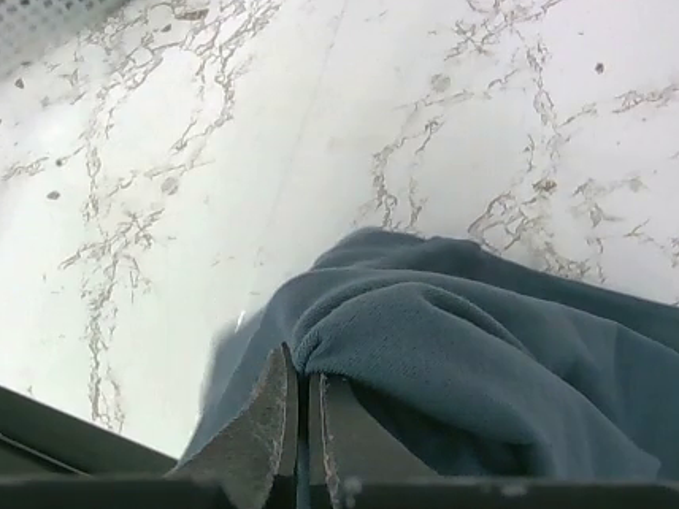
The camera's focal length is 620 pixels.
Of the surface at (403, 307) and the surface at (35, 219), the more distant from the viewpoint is the surface at (35, 219).
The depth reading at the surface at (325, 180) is forty-one centimetres.
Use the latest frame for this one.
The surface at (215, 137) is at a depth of forty-three centimetres.
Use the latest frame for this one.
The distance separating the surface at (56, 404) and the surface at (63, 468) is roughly four centimetres.
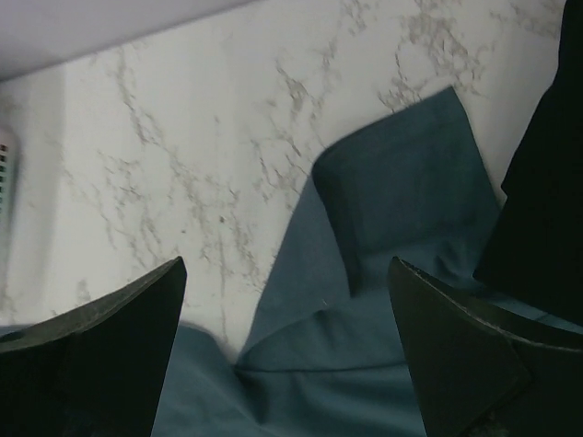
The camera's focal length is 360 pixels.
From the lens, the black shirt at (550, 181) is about eighteen centimetres away.
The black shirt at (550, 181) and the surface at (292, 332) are eighteen centimetres apart.
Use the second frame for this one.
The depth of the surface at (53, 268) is thirty-five centimetres.
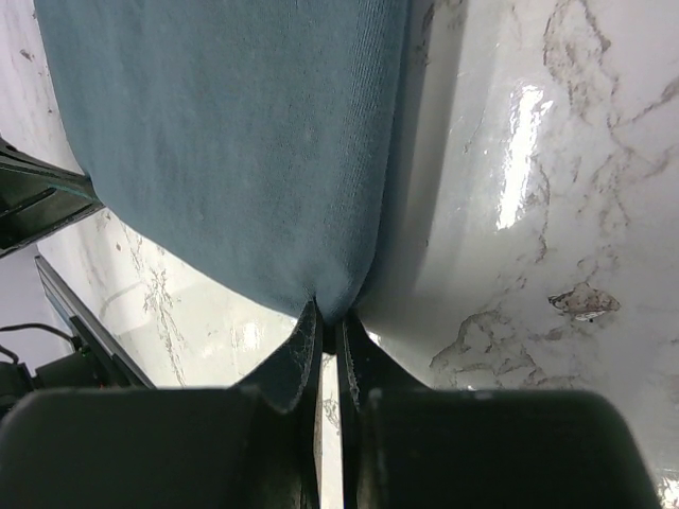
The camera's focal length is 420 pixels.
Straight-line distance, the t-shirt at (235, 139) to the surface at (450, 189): nine centimetres.
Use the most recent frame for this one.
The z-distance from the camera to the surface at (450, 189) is eleven centimetres.
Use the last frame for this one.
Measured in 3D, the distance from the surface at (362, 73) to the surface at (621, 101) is six centimetres.
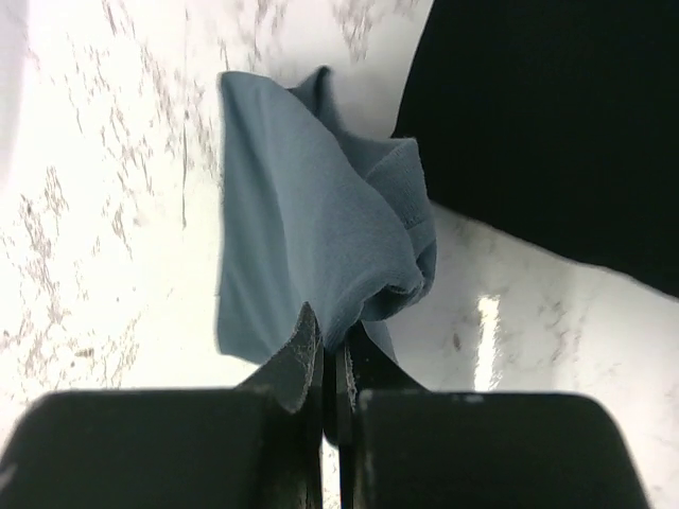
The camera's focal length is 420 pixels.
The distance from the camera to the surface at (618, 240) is twenty-five centimetres.
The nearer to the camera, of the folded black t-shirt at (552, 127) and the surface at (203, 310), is the folded black t-shirt at (552, 127).
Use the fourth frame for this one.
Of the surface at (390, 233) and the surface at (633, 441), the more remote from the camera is the surface at (633, 441).
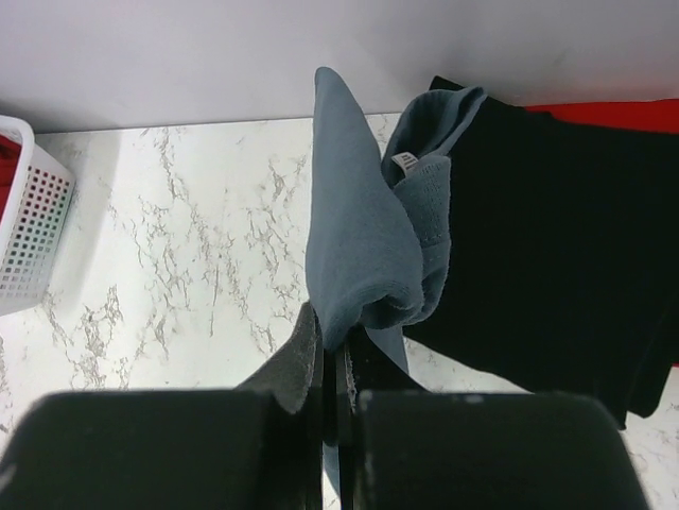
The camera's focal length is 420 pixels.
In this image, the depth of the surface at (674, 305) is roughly thirty-five centimetres.
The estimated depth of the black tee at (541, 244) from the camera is thirty-nine centimetres.
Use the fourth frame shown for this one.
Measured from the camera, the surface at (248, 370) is thirty-six centimetres away.
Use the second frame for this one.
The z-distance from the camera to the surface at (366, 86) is twenty-five centimetres.
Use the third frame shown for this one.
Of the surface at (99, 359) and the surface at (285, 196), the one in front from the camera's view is the surface at (285, 196).
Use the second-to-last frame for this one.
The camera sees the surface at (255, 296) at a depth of thirty-three centimetres.
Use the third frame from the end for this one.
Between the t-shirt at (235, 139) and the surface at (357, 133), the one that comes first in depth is the surface at (357, 133).
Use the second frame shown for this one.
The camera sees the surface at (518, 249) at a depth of nineteen centimetres.
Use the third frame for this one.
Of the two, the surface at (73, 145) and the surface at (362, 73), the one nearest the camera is the surface at (362, 73).
